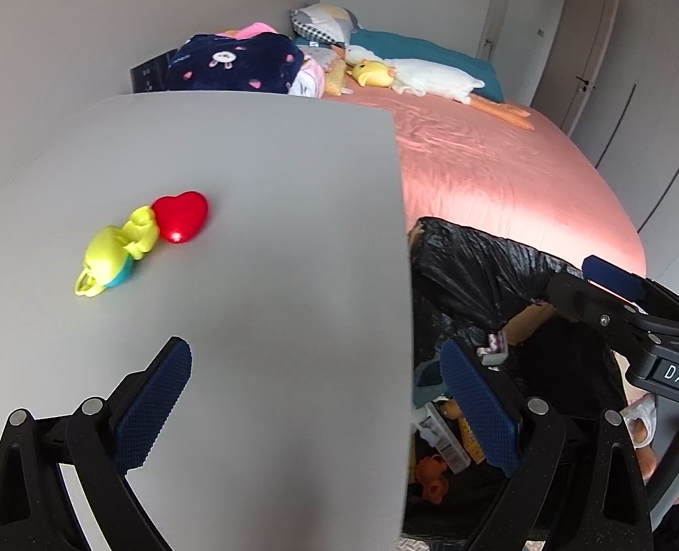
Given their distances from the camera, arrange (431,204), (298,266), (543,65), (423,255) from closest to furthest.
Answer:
(298,266)
(423,255)
(431,204)
(543,65)

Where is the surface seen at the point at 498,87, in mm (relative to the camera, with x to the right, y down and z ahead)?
(1035, -1167, 1503)

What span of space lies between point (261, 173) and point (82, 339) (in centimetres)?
20.9

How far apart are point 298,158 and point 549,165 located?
1.350 meters

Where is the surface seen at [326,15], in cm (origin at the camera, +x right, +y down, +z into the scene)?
(-4.3, -152.3, 134.1)

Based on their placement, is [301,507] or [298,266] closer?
[301,507]

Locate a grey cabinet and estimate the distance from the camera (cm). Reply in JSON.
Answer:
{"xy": [241, 203], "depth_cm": 24.1}

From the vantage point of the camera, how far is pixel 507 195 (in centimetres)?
87.6

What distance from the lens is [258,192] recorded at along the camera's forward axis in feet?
0.827

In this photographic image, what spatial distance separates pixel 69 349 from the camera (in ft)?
0.452

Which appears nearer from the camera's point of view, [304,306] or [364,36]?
[304,306]

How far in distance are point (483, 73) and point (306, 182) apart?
186.4 centimetres

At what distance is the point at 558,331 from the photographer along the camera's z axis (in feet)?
1.413

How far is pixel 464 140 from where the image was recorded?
3.488ft

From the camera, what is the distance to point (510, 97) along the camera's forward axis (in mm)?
3152

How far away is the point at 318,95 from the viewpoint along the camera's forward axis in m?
0.882

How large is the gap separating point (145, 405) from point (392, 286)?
17.4 centimetres

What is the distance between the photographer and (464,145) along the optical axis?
3.388ft
